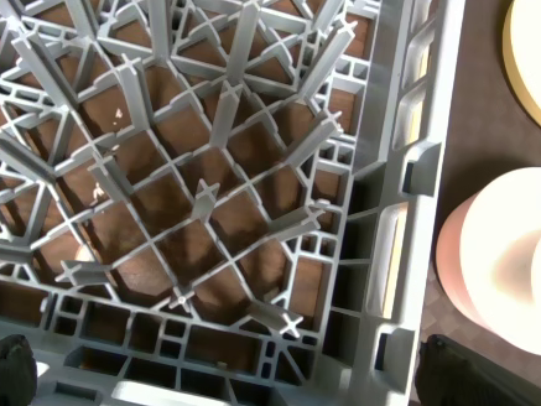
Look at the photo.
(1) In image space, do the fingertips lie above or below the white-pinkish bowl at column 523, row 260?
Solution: below
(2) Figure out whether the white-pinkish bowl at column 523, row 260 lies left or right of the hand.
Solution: right
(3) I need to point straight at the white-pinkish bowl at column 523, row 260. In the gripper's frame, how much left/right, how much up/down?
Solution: right 0.162 metres and down 0.043 metres
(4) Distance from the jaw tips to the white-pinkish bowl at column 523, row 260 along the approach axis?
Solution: 0.111 metres
